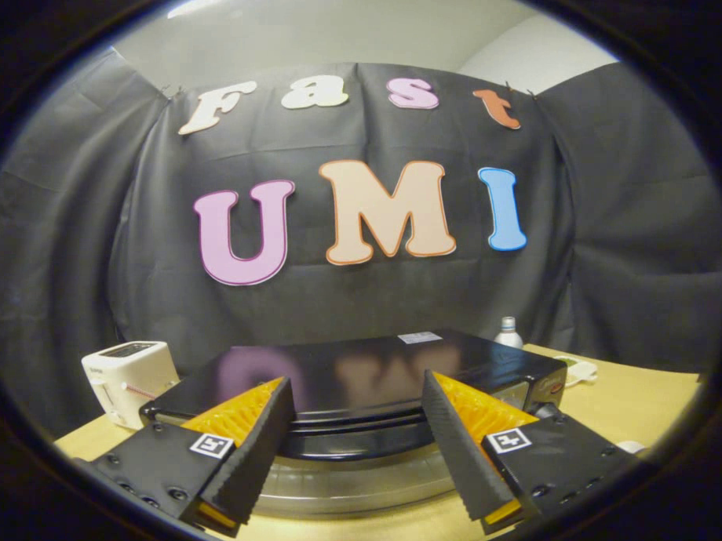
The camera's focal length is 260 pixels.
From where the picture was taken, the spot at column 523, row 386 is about 147mm away.
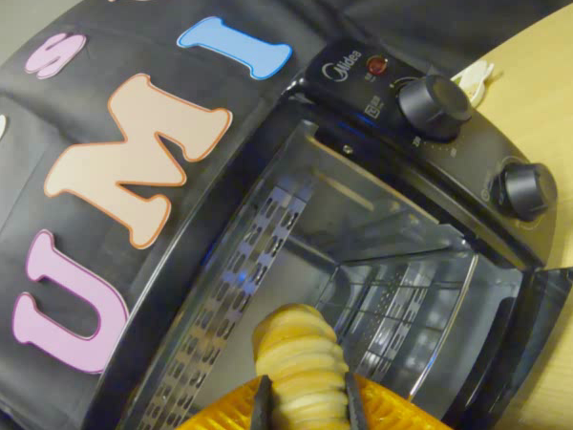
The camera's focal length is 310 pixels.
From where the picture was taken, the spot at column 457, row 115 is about 120mm away.
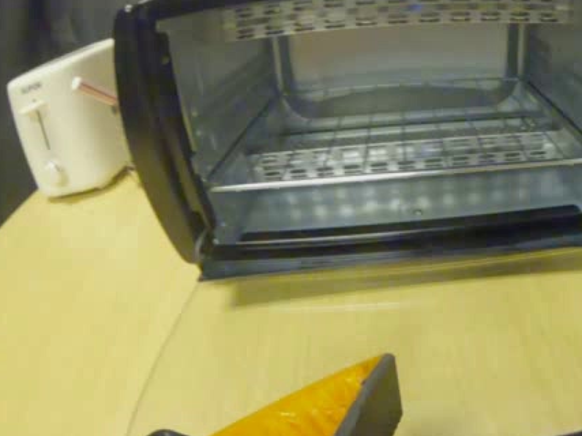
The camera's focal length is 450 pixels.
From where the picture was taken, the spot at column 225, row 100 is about 303mm away.
